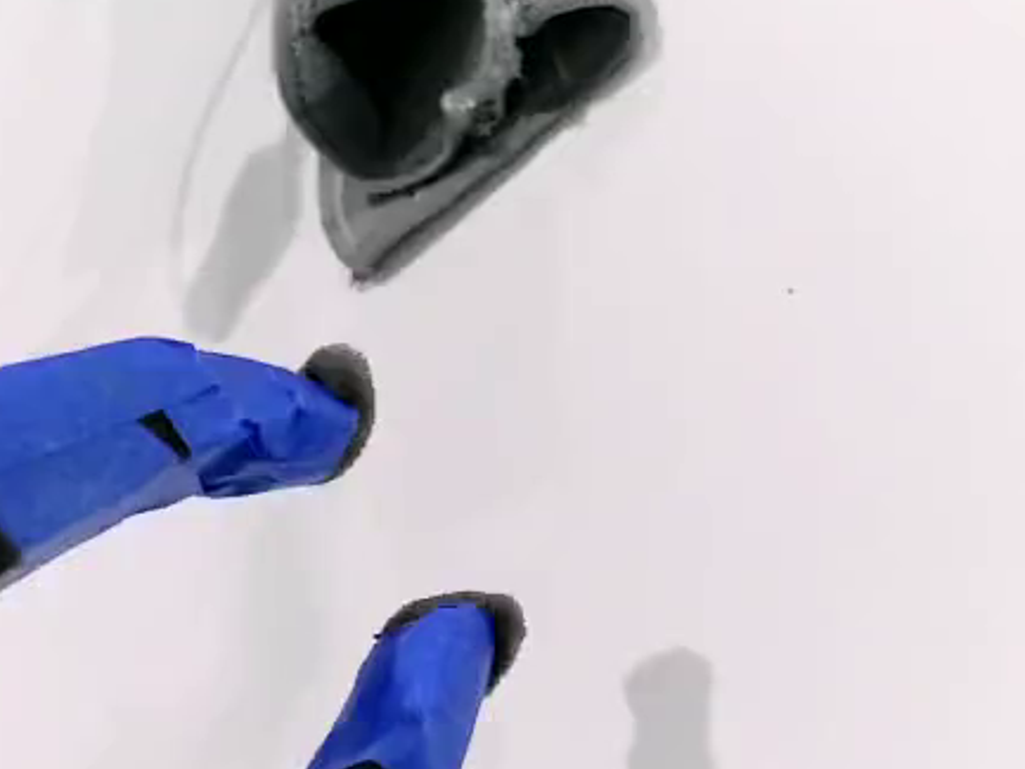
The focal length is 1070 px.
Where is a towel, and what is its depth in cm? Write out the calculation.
Position in the image: (460, 57)
Endpoints: (285, 105), (590, 105)
Size in the image = 590 - 285 = 305 px
Physical size ≈ 7.6 cm
Depth = focal length * physical size / size in the image = 1070 * 7.6 / 305 = 26.7 cm
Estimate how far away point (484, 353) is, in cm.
25.6
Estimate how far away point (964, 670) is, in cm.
16.9
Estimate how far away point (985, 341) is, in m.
0.177
